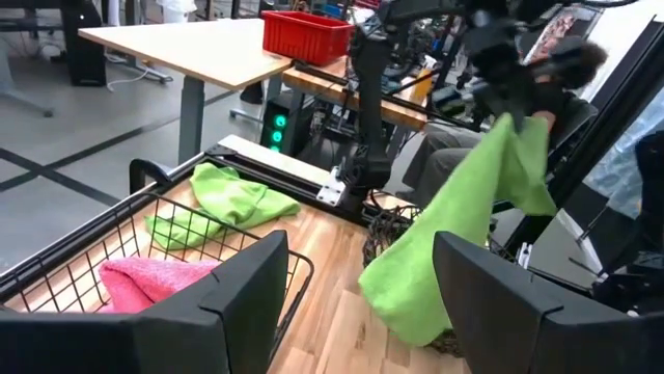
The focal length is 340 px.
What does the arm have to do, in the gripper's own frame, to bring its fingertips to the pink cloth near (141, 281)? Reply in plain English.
It's 24.6 centimetres to the left, 18.8 centimetres down and 24.7 centimetres forward.
